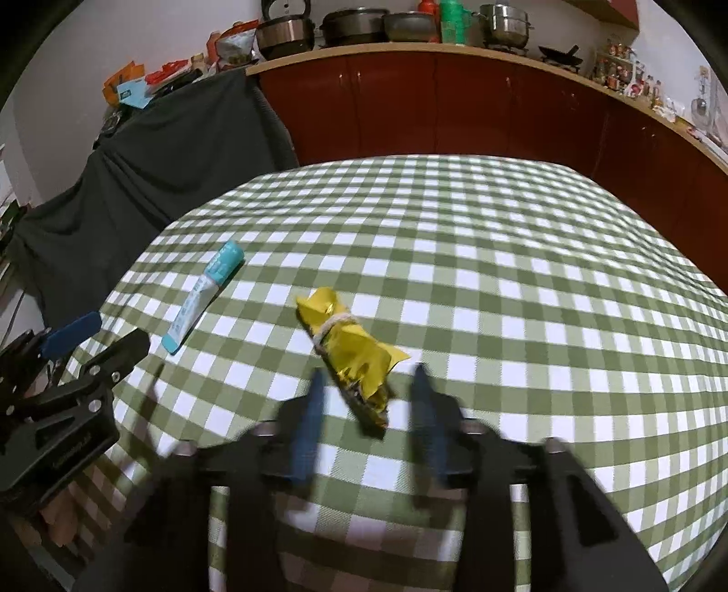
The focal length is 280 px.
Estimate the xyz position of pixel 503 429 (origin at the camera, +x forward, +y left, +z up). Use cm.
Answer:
(10.9, -6.3, -5.7)

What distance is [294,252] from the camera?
193 millimetres

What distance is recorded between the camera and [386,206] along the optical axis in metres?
0.247

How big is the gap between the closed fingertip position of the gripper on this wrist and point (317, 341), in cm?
3.5

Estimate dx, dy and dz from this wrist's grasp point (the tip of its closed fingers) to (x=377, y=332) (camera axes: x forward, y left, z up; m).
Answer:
(0.019, -0.004, 0.023)

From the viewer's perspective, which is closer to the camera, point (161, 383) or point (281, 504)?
point (281, 504)

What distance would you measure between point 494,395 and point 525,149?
56.81 inches

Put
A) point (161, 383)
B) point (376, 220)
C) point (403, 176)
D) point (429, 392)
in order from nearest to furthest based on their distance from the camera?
point (429, 392) → point (161, 383) → point (376, 220) → point (403, 176)

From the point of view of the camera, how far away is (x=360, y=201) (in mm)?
261

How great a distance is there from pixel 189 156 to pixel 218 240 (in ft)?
3.727

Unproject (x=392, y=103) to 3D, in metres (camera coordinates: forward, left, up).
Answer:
(0.919, -0.100, 0.827)

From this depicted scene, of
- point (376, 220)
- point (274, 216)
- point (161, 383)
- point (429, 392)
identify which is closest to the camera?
point (429, 392)

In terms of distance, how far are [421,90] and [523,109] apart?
0.505 metres

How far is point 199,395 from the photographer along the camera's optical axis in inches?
5.19

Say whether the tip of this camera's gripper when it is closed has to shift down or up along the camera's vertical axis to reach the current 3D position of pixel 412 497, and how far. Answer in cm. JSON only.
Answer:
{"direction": "down", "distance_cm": 4.3}

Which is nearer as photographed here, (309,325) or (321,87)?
(309,325)

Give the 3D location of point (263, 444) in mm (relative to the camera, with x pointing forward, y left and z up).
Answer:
(71, 31, -41)

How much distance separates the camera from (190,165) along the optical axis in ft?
3.128

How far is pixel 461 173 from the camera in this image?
0.978 feet

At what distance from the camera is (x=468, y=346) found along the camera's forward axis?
138 millimetres

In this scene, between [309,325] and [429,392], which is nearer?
[429,392]

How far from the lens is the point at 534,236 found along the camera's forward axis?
20.7 cm

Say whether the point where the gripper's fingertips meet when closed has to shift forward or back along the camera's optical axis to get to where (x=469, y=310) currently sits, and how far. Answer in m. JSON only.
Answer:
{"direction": "forward", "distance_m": 0.022}

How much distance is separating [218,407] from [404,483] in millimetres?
101

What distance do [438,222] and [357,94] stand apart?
102.9 cm

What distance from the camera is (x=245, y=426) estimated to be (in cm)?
12.1

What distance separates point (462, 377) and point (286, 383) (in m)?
0.088
